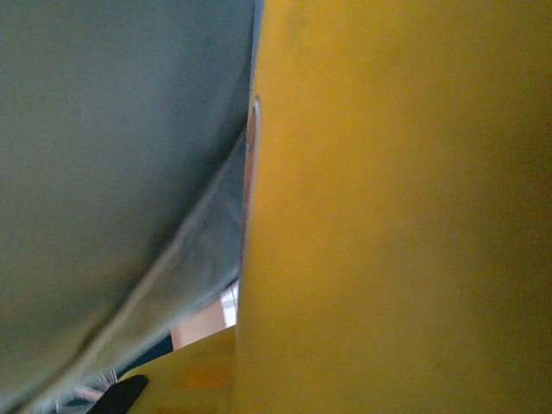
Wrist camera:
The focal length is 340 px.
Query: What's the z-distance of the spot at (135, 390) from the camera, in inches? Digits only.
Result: 2.3
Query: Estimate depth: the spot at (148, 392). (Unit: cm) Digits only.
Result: 5.8
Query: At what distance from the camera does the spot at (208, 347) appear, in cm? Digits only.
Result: 7.3
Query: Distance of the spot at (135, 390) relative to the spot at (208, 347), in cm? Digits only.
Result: 1.8
